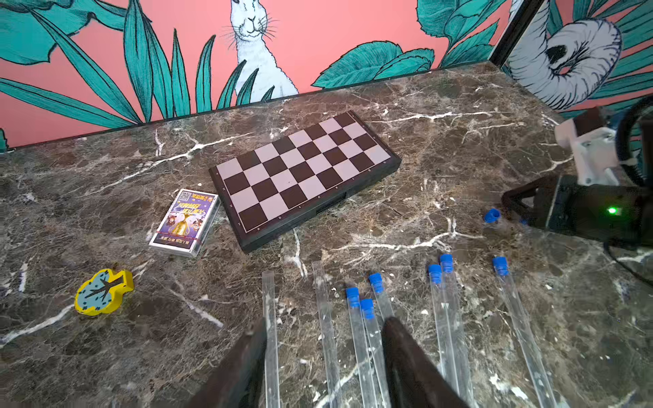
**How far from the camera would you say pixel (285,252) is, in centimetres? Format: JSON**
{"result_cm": 32.2}

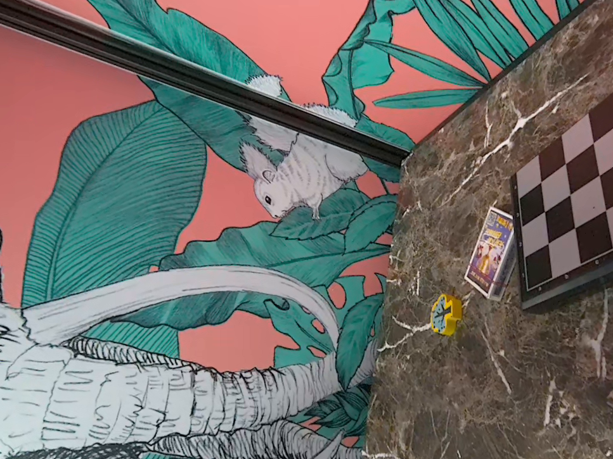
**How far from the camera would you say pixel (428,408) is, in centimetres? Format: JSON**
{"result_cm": 53.7}

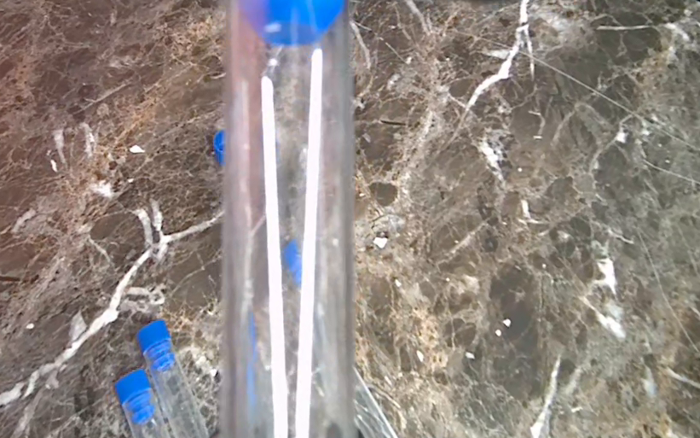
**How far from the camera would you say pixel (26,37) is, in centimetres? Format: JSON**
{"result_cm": 35.7}

